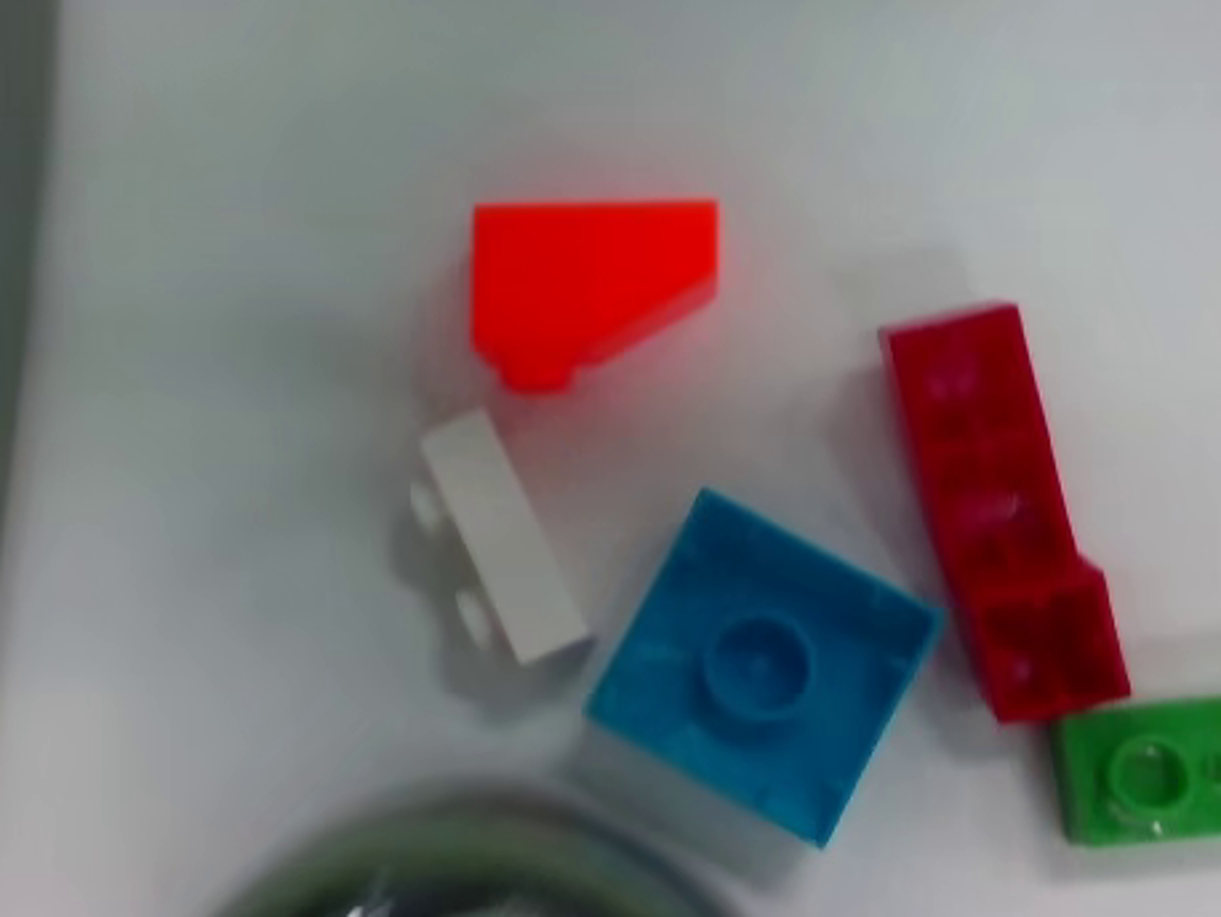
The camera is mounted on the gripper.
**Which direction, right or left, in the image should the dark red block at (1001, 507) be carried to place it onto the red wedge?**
left

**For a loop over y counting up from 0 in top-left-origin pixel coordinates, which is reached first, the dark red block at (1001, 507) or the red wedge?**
the red wedge

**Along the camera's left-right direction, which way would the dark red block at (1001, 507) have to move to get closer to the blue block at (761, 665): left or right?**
left

